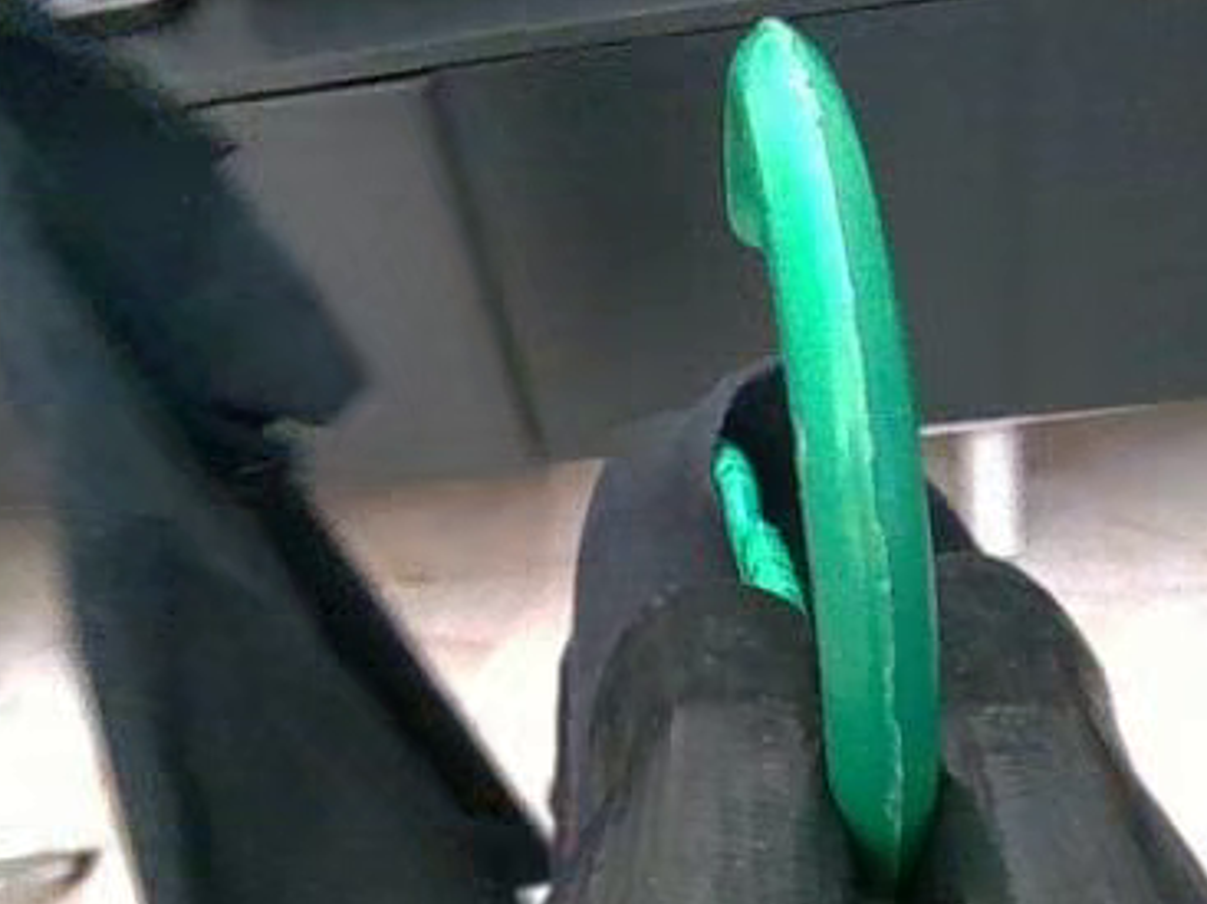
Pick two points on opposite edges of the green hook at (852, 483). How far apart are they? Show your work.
Actual size ≈ 4.6 cm
Edges: (771, 20), (917, 848)
Apparent size = √((917 − 771)² + (848 − 20)²) = 841 px
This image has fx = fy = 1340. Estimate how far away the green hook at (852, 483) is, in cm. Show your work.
Depth = focal length × actual size ÷ apparent size = 1340 × 4.6 ÷ 841 = 7.3 cm
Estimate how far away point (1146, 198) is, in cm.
87.0
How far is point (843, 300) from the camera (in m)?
0.065
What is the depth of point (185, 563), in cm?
30.4
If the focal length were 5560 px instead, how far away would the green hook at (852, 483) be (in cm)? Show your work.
Depth = focal length × actual size ÷ apparent size = 5560 × 4.6 ÷ 841 = 30.4 cm
